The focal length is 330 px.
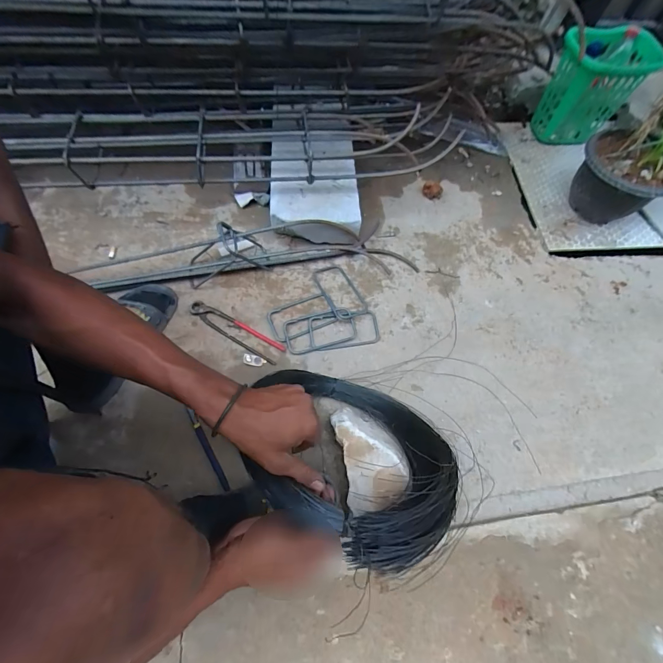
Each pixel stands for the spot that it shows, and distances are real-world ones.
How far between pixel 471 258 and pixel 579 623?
2.265 feet

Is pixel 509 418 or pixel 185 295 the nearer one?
pixel 509 418

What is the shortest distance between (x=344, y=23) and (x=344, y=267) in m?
0.45

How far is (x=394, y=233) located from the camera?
0.81 meters

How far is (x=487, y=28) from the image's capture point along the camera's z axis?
2.195 ft

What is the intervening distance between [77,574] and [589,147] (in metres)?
1.08

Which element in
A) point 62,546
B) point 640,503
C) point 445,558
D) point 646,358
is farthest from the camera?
point 646,358

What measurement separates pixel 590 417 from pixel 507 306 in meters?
0.27

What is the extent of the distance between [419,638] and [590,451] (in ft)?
1.45

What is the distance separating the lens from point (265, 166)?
2.788 ft

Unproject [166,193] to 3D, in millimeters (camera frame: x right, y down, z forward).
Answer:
(-402, -336, 810)

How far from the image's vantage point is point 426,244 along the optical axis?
81.3 centimetres

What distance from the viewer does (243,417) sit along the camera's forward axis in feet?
1.08

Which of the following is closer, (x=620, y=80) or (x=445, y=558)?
(x=445, y=558)

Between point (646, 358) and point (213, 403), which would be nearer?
point (213, 403)

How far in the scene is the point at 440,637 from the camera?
0.50m

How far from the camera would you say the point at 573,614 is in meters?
0.52

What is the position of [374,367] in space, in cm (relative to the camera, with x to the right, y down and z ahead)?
(8.6, 7.3, 66.5)

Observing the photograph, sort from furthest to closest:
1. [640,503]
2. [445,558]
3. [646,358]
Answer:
[646,358], [640,503], [445,558]

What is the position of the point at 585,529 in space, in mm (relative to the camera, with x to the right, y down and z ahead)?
(434, 338, 568)

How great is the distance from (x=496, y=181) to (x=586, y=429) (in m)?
0.66

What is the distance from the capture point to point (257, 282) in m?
0.74

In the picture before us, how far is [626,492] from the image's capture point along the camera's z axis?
0.61 meters
